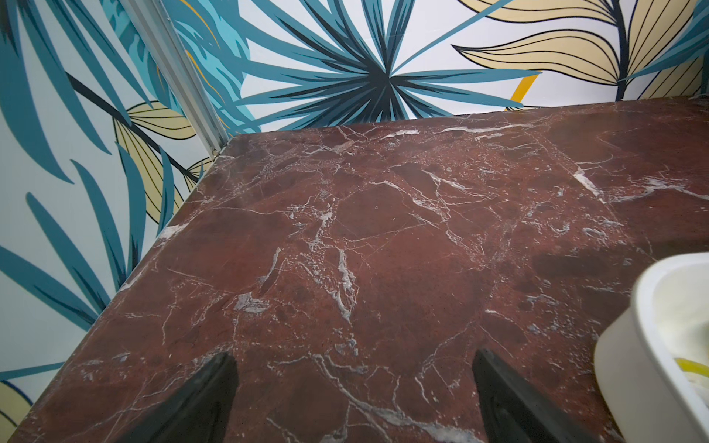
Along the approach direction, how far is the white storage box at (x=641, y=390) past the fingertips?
approx. 0.5 cm
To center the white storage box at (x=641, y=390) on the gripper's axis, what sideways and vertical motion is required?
13.0 cm right, 2.7 cm down
